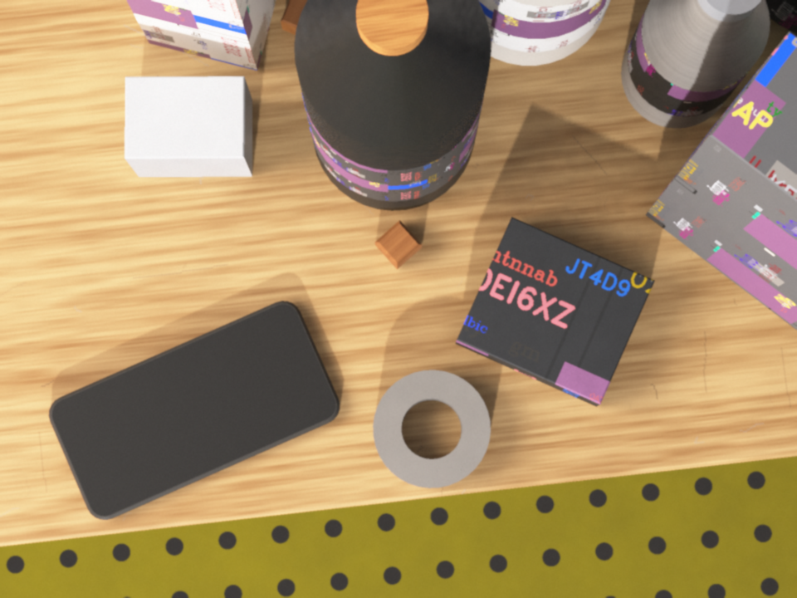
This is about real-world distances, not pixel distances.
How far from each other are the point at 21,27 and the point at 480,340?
0.991 feet

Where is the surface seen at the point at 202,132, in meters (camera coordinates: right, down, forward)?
(-0.100, -0.085, 1.271)

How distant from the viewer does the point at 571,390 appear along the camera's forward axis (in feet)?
4.27

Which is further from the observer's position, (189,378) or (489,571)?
(489,571)

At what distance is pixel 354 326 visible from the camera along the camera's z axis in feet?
4.37

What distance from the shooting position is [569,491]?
7.109 ft

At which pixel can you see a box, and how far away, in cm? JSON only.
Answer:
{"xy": [554, 311], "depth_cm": 130.4}

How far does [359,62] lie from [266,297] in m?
0.29

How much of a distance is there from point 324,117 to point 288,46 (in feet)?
0.81

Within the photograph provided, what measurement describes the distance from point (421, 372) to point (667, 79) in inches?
8.21

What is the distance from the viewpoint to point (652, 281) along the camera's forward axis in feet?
4.28

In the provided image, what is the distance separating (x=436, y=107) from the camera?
42.96 inches

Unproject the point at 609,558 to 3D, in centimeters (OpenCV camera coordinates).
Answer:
(18.3, 22.5, 216.2)

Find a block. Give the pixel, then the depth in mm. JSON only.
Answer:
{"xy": [398, 244], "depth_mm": 1319}

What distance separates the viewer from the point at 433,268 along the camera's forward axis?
52.57 inches

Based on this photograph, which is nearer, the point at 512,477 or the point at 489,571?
the point at 512,477

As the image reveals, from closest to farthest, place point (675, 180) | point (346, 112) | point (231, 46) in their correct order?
point (346, 112)
point (675, 180)
point (231, 46)

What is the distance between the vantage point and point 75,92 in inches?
52.91

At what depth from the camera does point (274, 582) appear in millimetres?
2160
